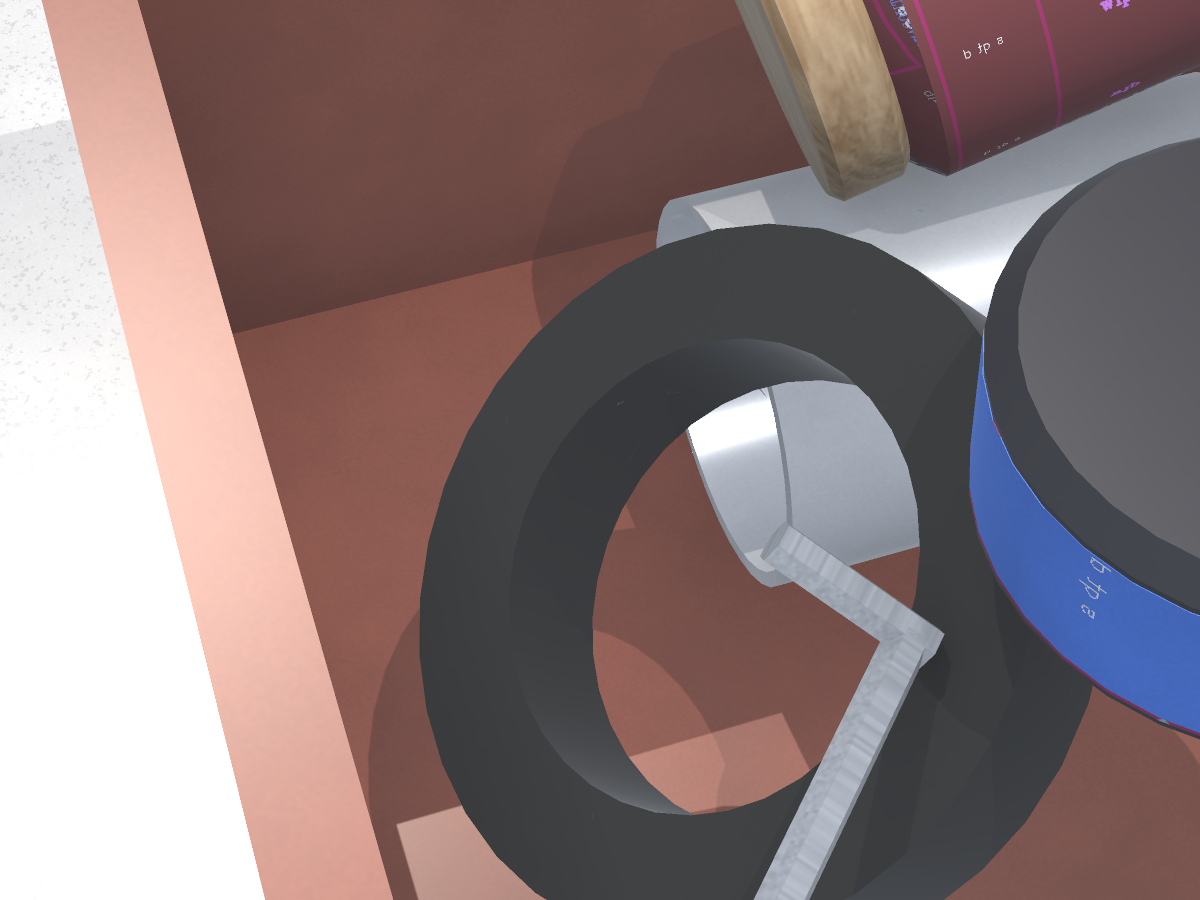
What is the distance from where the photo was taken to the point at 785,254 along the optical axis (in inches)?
13.59

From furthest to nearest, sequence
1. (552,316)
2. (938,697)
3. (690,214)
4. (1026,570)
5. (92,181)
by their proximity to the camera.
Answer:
(552,316), (690,214), (938,697), (1026,570), (92,181)

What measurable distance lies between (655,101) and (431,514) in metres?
0.104

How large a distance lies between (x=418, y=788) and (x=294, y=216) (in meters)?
0.129

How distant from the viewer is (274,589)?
0.208 m

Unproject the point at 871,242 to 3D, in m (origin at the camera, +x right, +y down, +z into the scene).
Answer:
(0.048, -0.037, 0.384)

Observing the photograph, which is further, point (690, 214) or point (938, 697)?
point (690, 214)

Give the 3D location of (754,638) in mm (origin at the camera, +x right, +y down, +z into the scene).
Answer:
(32, 39, 454)

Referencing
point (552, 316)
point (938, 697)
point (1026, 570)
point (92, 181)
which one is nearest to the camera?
point (92, 181)

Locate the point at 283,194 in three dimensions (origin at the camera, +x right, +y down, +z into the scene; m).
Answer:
(-0.068, -0.055, 0.468)

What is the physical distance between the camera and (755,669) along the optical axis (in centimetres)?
45.0

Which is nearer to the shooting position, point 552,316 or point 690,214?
point 690,214

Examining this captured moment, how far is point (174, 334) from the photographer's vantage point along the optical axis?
225mm

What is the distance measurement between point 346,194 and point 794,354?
0.158 m

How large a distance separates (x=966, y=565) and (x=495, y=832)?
0.298ft

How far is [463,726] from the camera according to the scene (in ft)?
1.177

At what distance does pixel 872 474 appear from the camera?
1.259ft

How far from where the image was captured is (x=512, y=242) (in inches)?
19.87

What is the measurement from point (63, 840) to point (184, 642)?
49 mm

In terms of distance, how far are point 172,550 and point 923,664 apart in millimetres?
213

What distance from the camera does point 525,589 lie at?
1.195ft

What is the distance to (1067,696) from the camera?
0.316m

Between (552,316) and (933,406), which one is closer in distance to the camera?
(933,406)
